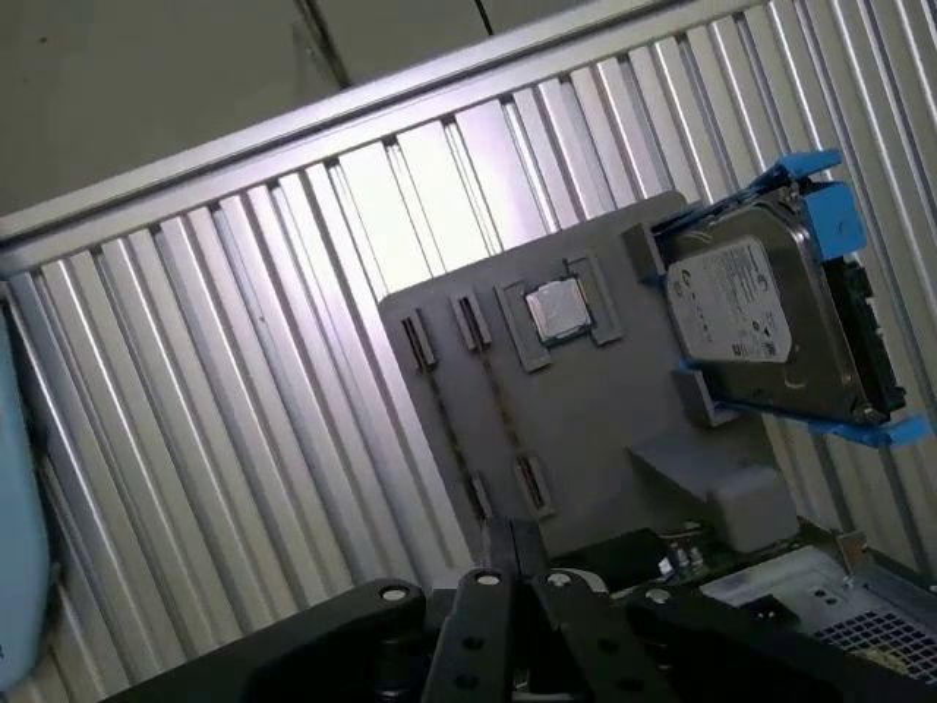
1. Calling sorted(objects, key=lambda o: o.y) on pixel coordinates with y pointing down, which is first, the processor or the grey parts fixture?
the processor
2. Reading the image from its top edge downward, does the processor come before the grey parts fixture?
yes
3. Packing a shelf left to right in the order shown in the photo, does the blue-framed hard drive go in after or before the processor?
after
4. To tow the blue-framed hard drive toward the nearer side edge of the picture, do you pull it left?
no
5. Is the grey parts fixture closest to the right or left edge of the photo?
right
